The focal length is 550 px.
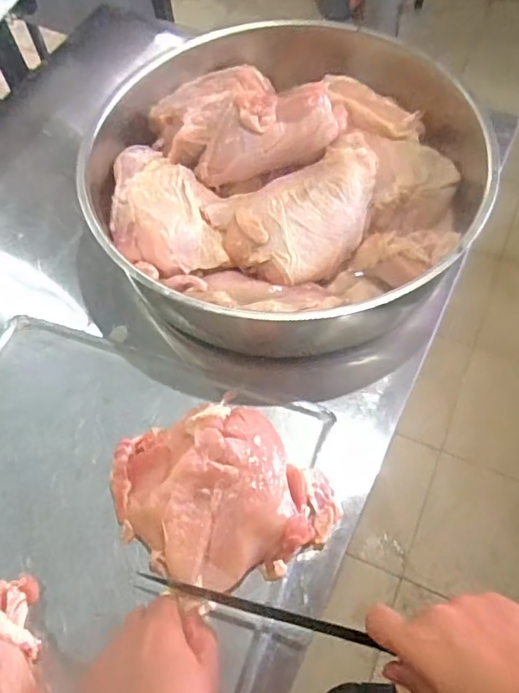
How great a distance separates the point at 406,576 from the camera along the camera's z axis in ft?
3.709

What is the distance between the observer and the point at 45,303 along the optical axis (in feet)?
1.806

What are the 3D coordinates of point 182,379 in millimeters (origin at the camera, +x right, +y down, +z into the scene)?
(-69, 29, 496)

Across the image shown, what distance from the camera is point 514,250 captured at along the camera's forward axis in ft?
4.877

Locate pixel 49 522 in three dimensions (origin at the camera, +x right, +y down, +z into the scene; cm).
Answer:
(-17.0, 14.2, 44.5)

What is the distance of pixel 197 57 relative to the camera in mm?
609

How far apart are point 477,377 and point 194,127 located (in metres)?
1.029

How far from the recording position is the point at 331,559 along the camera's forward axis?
420mm

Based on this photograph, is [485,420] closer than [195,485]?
No

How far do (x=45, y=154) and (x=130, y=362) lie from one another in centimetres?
30.8

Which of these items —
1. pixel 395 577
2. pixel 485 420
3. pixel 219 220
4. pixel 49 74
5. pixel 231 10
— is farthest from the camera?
pixel 231 10

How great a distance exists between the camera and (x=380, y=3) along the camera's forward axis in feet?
5.893

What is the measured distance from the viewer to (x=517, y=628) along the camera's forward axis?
30.3 cm

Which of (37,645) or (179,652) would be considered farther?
(37,645)

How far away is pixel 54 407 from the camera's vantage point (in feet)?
1.617

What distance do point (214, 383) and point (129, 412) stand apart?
0.079 m

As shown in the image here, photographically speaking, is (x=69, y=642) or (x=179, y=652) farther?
(x=69, y=642)

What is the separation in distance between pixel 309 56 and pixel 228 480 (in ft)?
1.586

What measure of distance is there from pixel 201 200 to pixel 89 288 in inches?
5.64

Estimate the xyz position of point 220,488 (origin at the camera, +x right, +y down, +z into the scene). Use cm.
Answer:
(-3.0, 10.9, 42.2)

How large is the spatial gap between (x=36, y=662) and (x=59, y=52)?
2.432ft

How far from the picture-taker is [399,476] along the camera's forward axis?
3.990ft

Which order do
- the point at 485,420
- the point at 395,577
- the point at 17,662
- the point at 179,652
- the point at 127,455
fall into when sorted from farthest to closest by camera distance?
1. the point at 485,420
2. the point at 395,577
3. the point at 127,455
4. the point at 17,662
5. the point at 179,652
